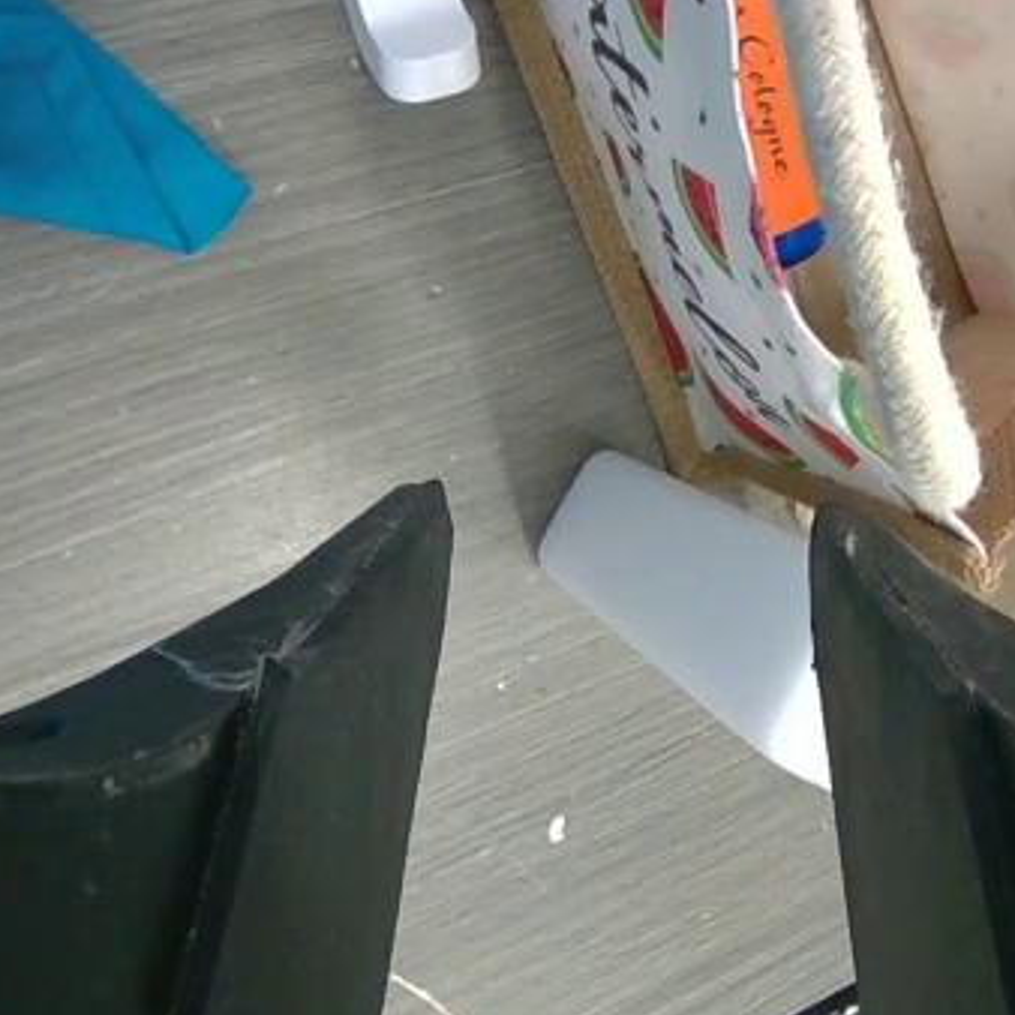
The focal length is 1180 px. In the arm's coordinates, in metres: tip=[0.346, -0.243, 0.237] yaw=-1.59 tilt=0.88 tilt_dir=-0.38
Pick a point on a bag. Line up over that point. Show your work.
Bag: pixel (587, 43)
Spot straight below the gripper: (342, 379)
Gap right in the picture ≈ 0.054 m
Gap up in the picture ≈ 0.092 m
Picture right, in the arm's axes = (cos(yaw), sin(yaw)) = (cos(-1.59), sin(-1.59)) = (-0.019, -1.000)
Picture up, in the arm's axes = (-sin(yaw), cos(yaw)) = (1.000, -0.019)
Move = gap right × picture right + gap up × picture up = 0.054 × (-0.019, -1.000) + 0.092 × (1.000, -0.019) = (0.091, -0.056) m
Goal = tip + move = (0.346, -0.243) + (0.091, -0.056) = (0.437, -0.299) m
Distance to move = √(0.091² + (-0.056)²) = 0.107 m
Already lined up (within 0.02 m)? 0.107 ≥ 0.02, so no
